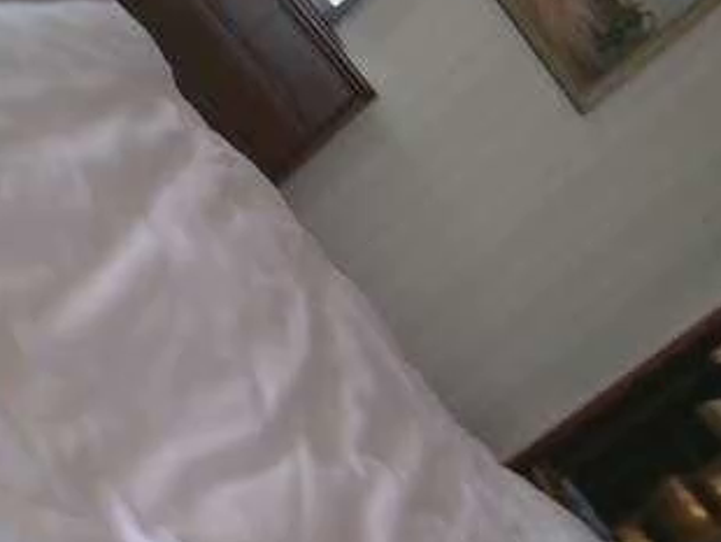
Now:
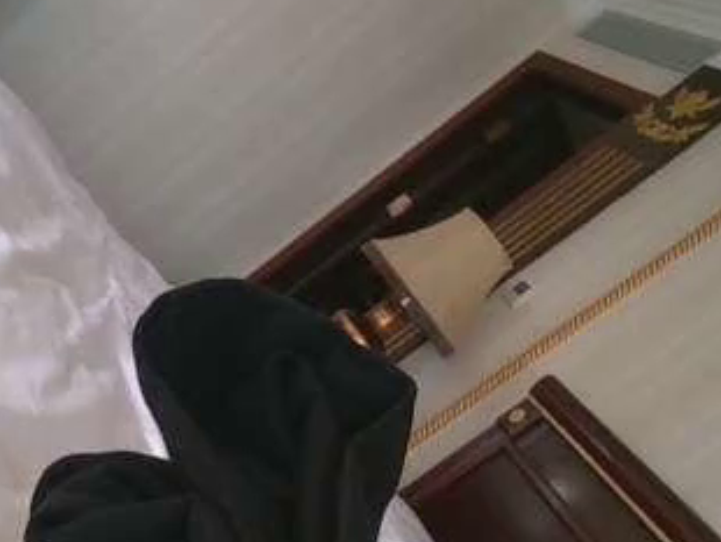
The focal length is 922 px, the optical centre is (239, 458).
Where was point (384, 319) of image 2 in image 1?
out of view
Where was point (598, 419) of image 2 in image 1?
out of view
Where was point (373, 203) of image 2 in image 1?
[695, 350]
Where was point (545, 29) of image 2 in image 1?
out of view
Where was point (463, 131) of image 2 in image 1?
out of view
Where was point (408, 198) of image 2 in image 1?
out of view
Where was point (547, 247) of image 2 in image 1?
out of view
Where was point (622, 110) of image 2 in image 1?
out of view
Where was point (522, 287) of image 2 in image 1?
out of view
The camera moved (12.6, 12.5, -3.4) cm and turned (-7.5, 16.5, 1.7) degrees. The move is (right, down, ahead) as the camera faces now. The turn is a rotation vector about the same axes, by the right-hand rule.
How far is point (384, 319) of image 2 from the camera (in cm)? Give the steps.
Match in image 1: out of view, so can't triangulate
Depth by eye: about 280.7 cm
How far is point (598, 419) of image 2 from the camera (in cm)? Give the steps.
Match in image 1: out of view, so can't triangulate
Depth by eye: about 234.0 cm
